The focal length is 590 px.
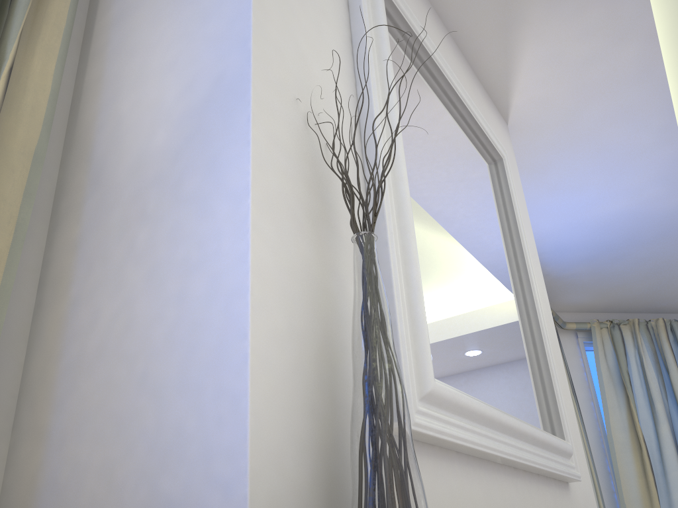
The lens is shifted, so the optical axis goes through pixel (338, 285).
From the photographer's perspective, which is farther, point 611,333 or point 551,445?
point 611,333

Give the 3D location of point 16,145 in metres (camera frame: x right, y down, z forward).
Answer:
(-0.42, -0.18, 0.76)

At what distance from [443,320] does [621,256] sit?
247 centimetres

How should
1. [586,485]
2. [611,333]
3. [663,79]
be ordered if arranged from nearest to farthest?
[586,485] < [663,79] < [611,333]

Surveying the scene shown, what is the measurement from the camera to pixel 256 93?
2.23ft

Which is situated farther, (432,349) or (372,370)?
(432,349)

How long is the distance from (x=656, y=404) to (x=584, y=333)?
557mm

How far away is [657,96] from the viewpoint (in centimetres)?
197

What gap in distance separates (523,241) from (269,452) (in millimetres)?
1176

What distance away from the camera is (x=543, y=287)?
1763 mm

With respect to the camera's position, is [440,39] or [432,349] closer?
[432,349]

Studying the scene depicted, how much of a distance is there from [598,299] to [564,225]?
1.05 meters

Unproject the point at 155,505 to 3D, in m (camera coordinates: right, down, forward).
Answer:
(-0.17, 0.20, 0.54)

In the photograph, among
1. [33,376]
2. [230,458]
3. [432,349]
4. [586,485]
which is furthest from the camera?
[586,485]

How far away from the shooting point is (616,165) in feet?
7.58

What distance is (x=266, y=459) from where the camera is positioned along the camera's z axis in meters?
0.51

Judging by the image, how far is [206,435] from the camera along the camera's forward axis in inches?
20.9

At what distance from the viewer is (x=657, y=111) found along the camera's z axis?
6.69ft

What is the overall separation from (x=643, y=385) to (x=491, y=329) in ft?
9.19

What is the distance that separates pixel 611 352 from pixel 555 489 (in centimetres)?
259

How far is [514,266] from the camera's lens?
147cm

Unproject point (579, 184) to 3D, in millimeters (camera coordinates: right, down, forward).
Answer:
(989, -418, 2415)

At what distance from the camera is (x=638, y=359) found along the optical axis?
3.53 metres
